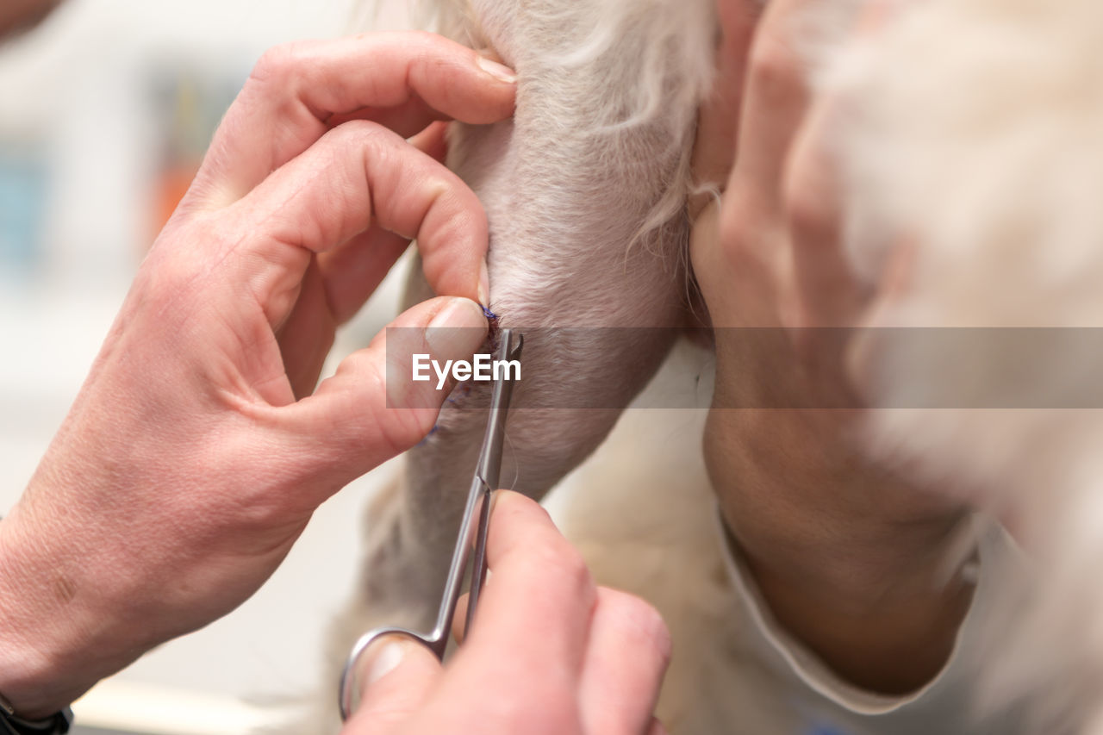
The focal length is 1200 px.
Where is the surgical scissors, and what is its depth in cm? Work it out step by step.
Location: (464, 538)
Edges: (342, 719), (520, 335)
Size in pixels = sqrt((520 - 342)**2 + (719 - 335)**2) = 423 px
True size ~ 11.5 cm
Distance from the camera = focal length * true size / size in pixels = 1200 * 11.5 / 423 = 32.6 cm
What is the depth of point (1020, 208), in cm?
24.3
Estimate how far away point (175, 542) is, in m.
0.334
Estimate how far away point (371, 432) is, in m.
0.323
